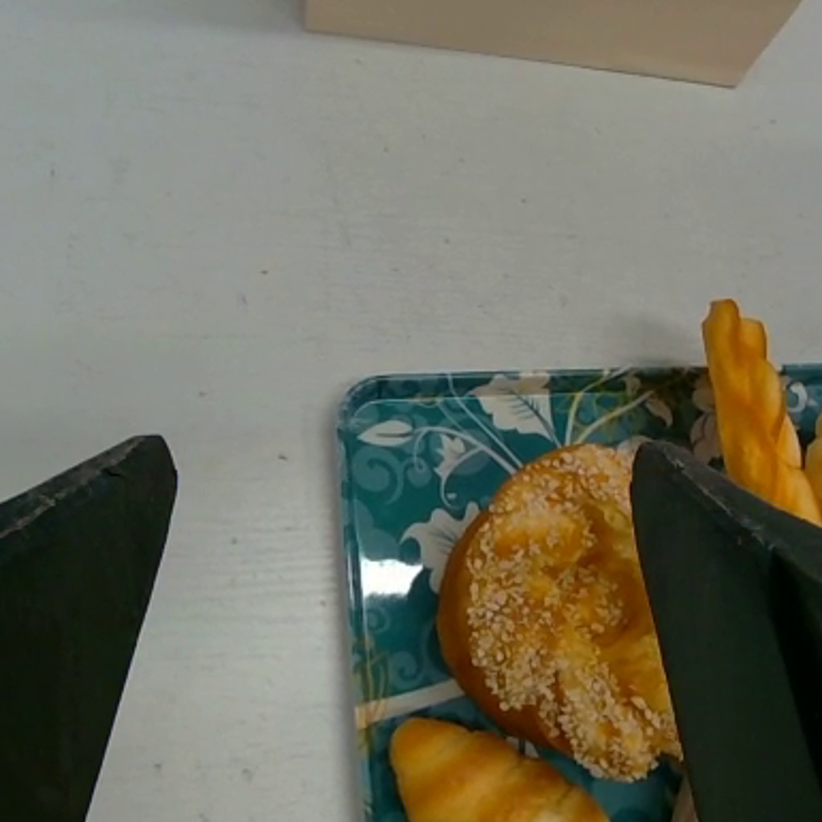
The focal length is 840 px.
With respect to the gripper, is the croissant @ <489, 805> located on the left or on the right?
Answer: right
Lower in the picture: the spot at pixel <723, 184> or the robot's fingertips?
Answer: the robot's fingertips
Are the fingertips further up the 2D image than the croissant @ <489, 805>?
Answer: yes
